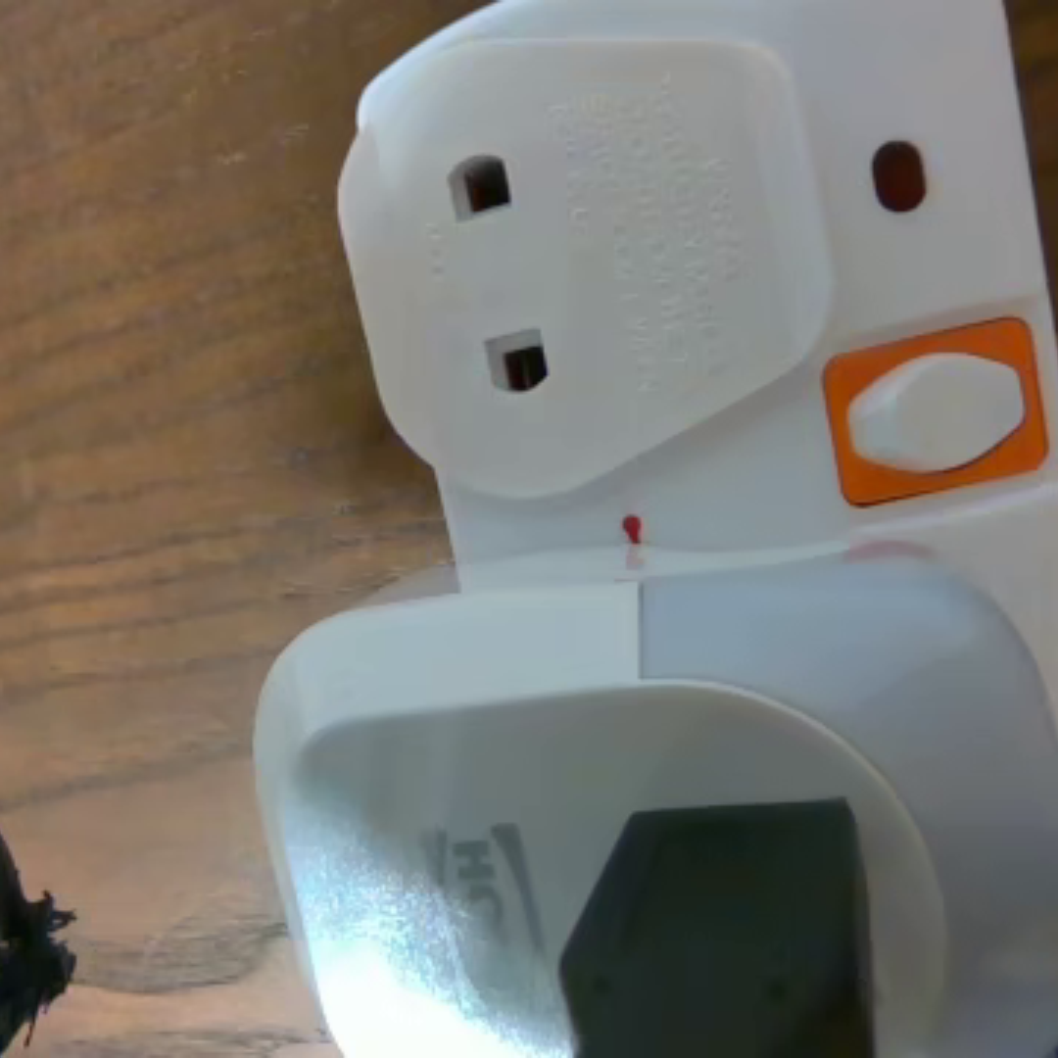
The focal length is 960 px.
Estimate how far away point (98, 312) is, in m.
0.15
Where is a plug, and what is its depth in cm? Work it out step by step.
Position in the image: (586, 224)
Opposite edges: (359, 298), (817, 206)
Span in the image = √((817 - 359)² + (298 - 206)²) = 467 px
True span ≈ 4.8 cm
Distance from the camera = focal length × true span / span in the image = 960 × 4.8 / 467 = 9.9 cm
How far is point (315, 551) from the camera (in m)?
0.15
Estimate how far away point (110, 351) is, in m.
0.15
